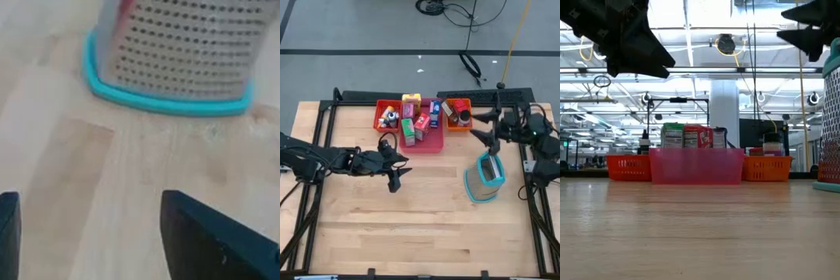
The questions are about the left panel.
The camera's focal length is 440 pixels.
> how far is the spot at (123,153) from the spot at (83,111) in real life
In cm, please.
approx. 5.2 cm
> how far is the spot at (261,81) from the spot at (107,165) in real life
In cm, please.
approx. 19.0 cm
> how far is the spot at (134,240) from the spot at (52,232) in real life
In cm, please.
approx. 5.6 cm
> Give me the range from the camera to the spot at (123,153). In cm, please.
approx. 35.0 cm
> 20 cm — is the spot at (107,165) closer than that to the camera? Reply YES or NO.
NO
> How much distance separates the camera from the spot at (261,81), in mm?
approx. 444 mm
